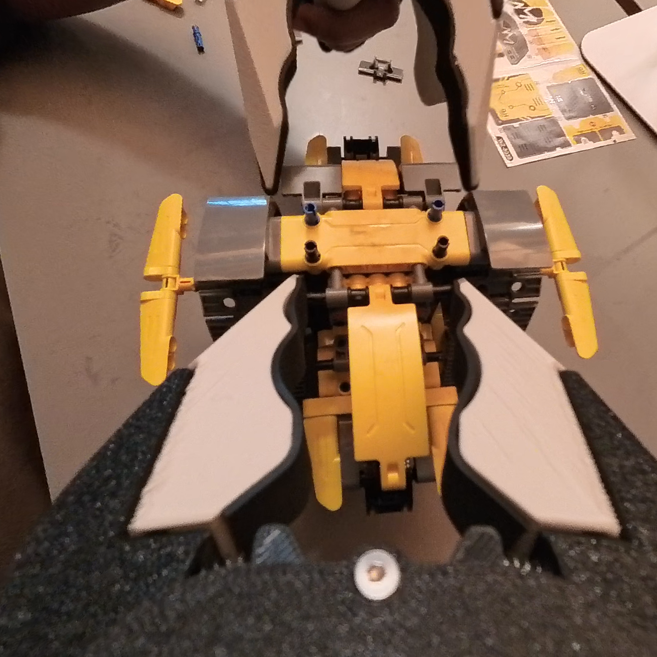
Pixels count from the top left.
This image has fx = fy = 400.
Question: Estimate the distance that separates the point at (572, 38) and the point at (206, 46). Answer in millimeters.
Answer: approx 338 mm

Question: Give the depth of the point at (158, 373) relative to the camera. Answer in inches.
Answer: Roughly 7 in from the viewpoint.

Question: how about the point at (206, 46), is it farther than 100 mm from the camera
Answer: yes

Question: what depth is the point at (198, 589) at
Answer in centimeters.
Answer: Somewhere near 5 cm.

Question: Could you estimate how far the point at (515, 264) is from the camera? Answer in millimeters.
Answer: Close to 139 mm.

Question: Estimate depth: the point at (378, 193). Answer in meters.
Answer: About 0.16 m from the camera.

